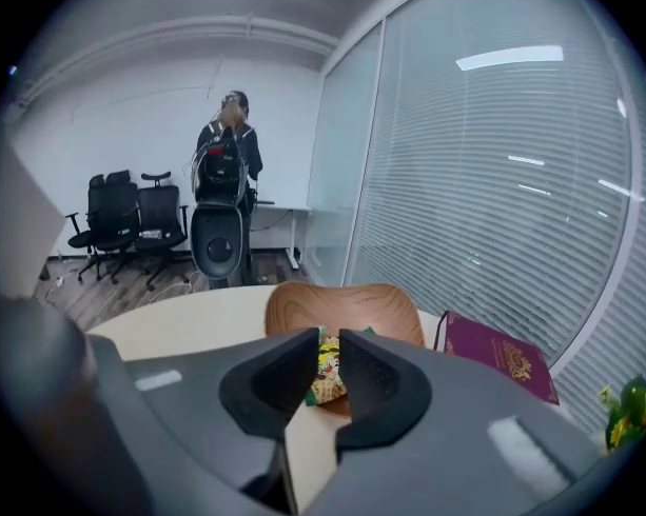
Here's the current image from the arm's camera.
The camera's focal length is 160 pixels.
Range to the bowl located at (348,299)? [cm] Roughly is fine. It's 31 centimetres away.
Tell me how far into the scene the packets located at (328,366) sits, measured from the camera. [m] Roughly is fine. Estimated at 0.17 metres.
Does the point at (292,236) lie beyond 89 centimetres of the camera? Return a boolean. true
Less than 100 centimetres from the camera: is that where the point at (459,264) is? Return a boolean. true
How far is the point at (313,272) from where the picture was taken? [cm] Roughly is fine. 172 centimetres, roughly.
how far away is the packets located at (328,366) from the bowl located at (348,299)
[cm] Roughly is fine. Looks like 16 centimetres.
